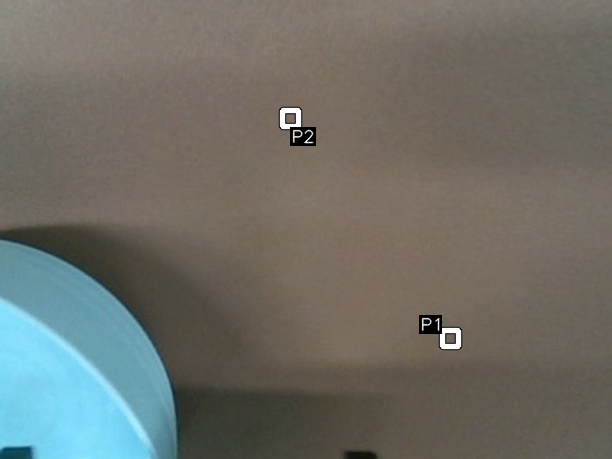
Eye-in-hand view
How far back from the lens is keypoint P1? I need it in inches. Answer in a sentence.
The distance between the camera and keypoint P1 comes out to 6.9 inches.
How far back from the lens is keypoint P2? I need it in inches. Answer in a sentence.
The depth of keypoint P2 is 6.2 inches.
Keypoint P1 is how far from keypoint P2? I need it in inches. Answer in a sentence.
Taking depth into account, keypoint P2 and keypoint P1 are 2.7 inches apart.
